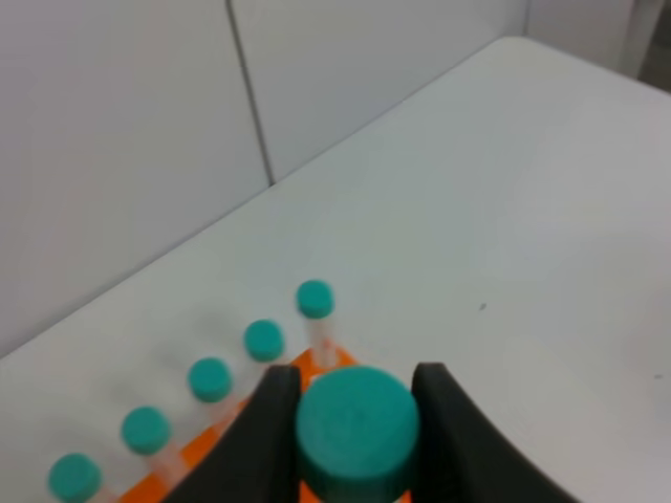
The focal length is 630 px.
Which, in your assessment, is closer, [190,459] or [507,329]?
[190,459]

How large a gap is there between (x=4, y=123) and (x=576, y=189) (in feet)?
1.459

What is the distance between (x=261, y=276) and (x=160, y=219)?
4.01 inches

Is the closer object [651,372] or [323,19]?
[651,372]

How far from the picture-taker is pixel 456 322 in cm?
46.3

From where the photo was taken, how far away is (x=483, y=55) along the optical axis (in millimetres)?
711

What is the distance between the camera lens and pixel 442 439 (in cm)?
9.6

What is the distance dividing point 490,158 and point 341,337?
0.240 meters

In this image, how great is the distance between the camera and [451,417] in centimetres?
9.8

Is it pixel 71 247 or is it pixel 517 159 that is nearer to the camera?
pixel 71 247

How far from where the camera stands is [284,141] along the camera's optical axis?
579 millimetres

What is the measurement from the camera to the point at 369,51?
0.589 m

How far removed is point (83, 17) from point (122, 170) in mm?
120

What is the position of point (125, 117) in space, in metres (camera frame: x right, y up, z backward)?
(-0.155, 0.098, -0.458)

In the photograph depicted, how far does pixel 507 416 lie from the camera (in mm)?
416

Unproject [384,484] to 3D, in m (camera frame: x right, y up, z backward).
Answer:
(0.006, -0.033, -0.091)

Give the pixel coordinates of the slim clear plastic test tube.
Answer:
[356, 423]

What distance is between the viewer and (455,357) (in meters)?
0.443
